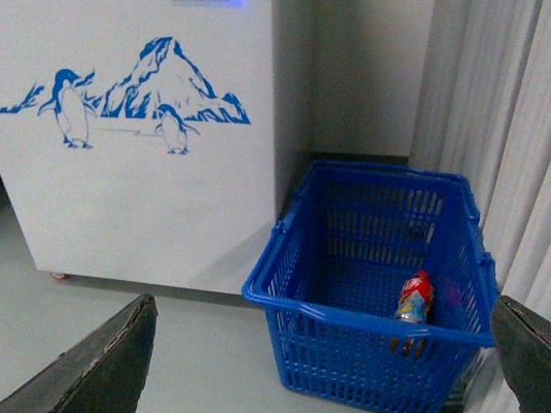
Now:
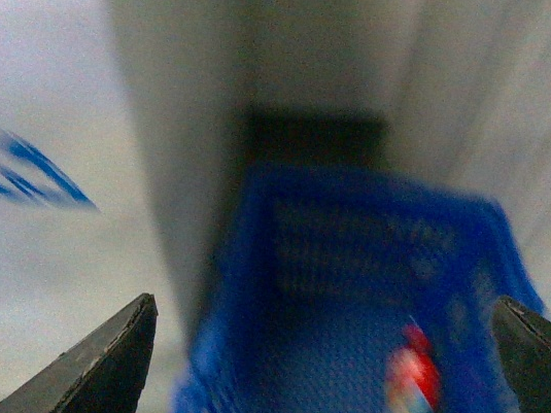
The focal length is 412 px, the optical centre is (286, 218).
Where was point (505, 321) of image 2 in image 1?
on the gripper
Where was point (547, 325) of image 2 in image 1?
on the gripper
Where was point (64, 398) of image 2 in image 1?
on the gripper
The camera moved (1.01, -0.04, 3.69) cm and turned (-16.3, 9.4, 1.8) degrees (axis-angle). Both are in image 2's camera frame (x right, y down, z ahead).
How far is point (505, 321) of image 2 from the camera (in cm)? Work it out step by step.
In image 1: it moves with the camera, so can't triangulate
Estimated depth ≈ 9.4 cm
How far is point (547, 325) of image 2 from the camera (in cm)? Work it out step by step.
In image 1: it moves with the camera, so can't triangulate
Estimated depth ≈ 8.6 cm
